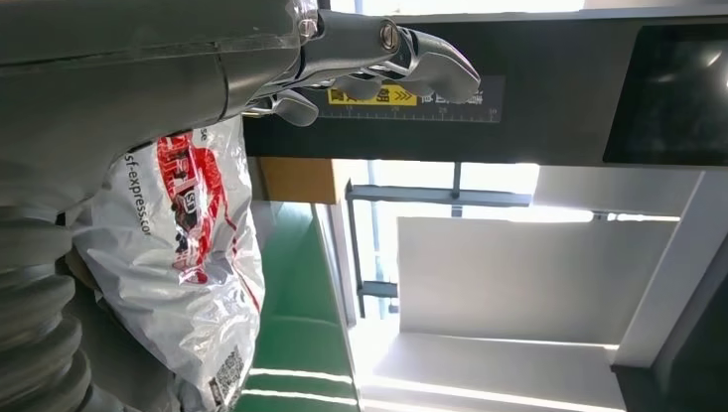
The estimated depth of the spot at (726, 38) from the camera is 37.8cm.
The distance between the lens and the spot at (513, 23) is 39.5cm.
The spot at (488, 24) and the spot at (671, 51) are 16.9cm apart.
